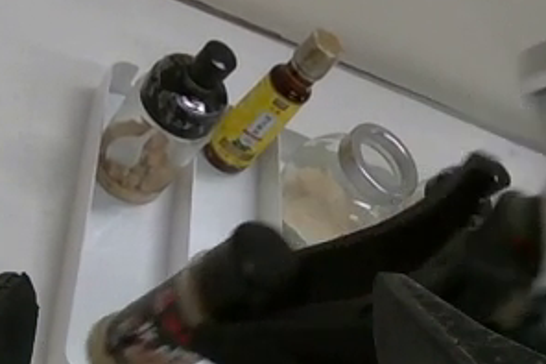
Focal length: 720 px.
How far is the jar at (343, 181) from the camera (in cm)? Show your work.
True span ≈ 11.1 cm
Edges: (282, 202), (411, 159)
Apparent span = √((411 - 282)² + (202 - 159)²) = 136 px
Distance = focal length · true span / apparent span = 720 · 11.1 / 136 = 58.8 cm
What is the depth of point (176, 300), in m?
0.29
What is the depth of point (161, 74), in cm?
47.5
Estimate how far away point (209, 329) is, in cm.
27.5
